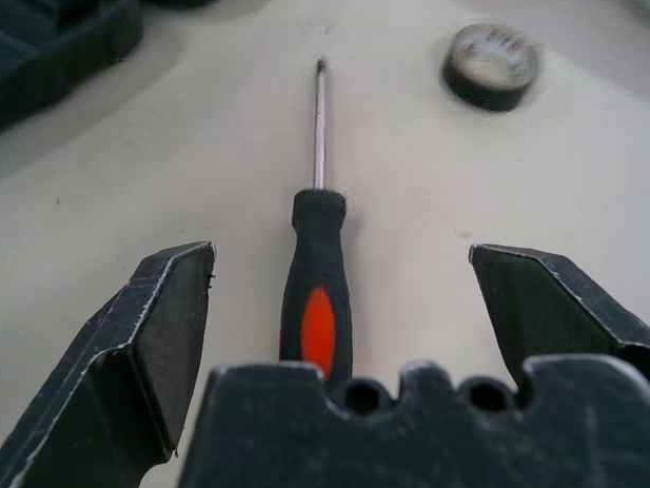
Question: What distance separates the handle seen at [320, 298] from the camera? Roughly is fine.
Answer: about 14 centimeters

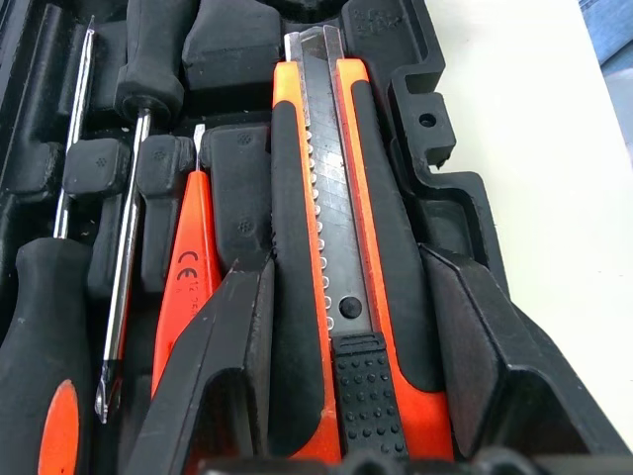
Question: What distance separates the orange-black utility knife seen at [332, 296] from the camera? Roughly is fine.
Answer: about 9 centimeters

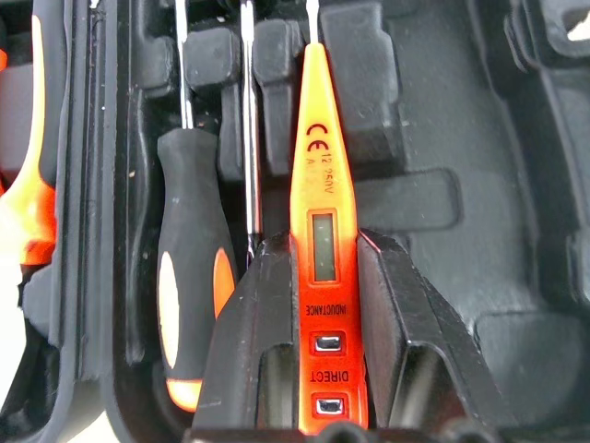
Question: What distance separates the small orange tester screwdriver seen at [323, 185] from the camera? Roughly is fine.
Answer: about 10 centimeters

